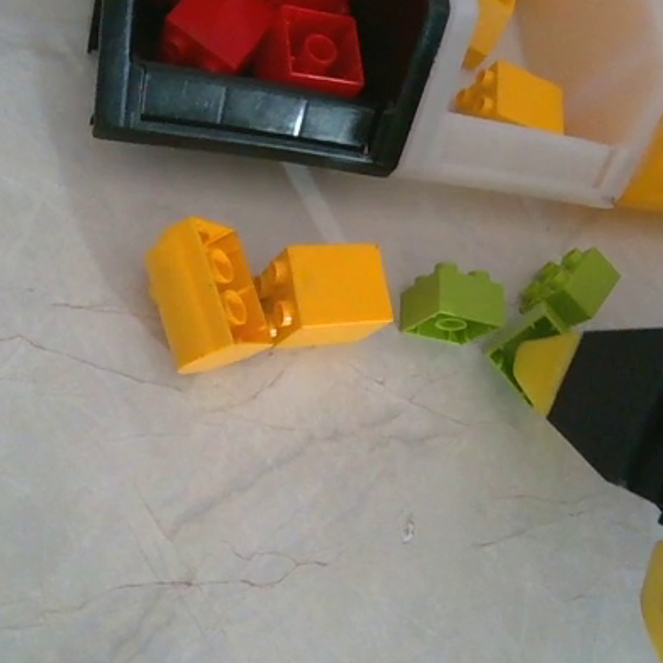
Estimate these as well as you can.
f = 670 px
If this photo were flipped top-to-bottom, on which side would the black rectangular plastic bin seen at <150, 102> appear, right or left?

Left

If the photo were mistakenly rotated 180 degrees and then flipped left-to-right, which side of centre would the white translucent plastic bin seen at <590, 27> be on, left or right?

Right

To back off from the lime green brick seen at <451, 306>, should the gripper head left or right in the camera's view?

Left

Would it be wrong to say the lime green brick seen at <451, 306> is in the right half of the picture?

No

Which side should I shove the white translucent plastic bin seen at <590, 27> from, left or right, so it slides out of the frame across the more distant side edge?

Right

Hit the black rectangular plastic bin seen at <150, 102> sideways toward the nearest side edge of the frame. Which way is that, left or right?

Left

